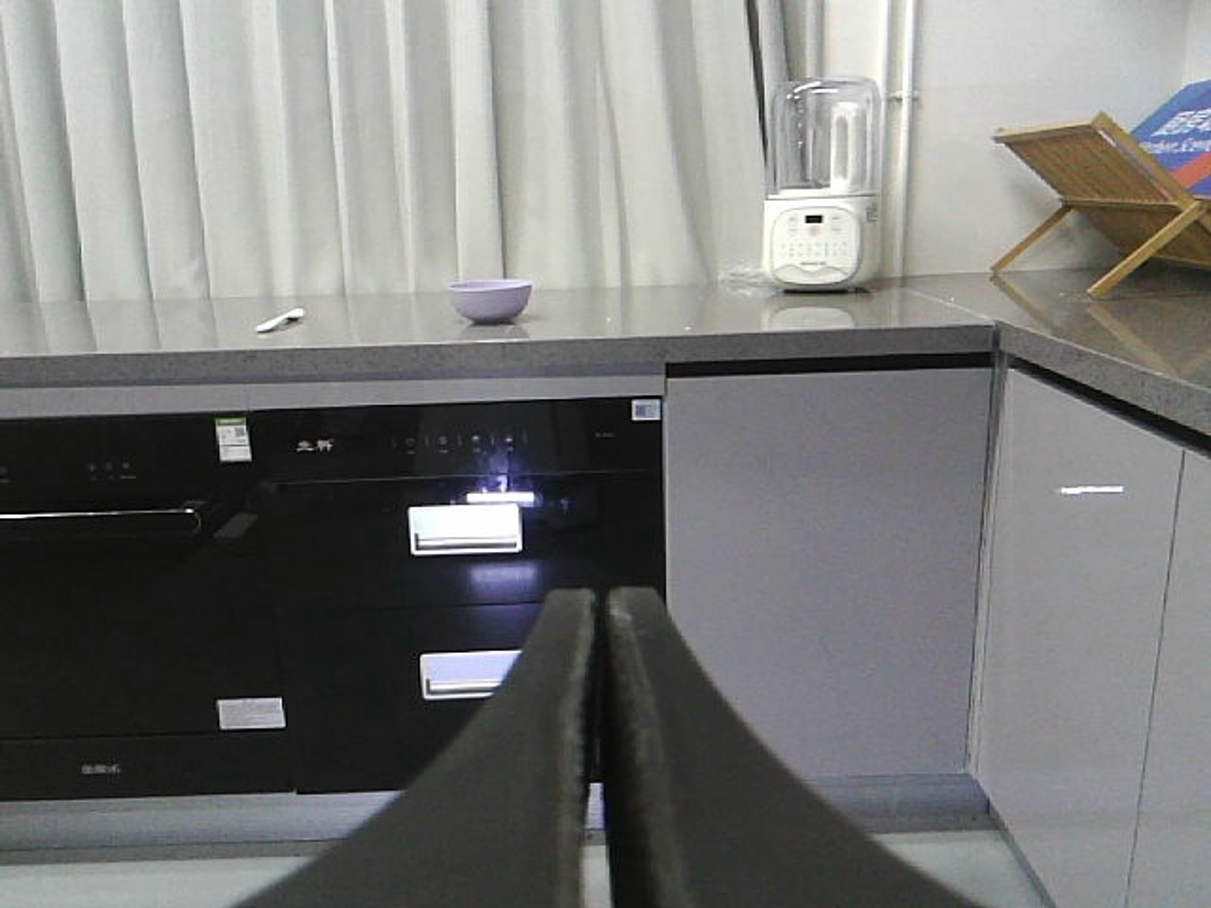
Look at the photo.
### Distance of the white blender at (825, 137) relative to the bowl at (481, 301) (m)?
Approximately 0.701m.

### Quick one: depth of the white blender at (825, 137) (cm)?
Roughly 166.1cm.

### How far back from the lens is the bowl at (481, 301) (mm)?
Maybe 1408mm.

